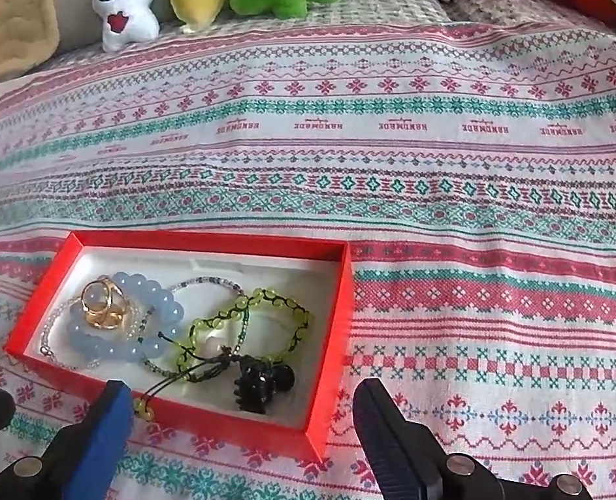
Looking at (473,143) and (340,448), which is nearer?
(340,448)

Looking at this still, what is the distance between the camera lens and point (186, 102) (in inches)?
15.17

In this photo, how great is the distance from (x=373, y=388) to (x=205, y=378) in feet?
0.31

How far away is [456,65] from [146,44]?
0.46 m

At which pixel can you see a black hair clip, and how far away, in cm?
[266, 382], 16.0 cm

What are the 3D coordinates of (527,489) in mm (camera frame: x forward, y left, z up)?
(70, -53, -52)

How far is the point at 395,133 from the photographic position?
32.3 centimetres

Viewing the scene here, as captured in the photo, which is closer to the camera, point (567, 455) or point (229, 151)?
point (567, 455)

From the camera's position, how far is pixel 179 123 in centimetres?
37.5

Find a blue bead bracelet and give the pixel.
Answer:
[171,311]

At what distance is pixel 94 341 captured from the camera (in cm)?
18.7

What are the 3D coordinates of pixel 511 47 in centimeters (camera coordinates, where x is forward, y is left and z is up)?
(33.2, -21.0, 20.4)

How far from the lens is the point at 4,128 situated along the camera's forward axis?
0.45 metres

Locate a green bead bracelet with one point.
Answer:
(275,311)

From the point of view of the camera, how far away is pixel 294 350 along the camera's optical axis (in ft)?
0.59

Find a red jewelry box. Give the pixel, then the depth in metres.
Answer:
(328,340), 0.158 metres

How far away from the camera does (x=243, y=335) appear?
0.19 meters

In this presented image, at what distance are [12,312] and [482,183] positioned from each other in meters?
0.38

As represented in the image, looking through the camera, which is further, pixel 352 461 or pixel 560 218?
pixel 560 218

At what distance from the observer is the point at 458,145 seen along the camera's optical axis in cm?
30.8

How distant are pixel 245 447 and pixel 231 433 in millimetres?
24
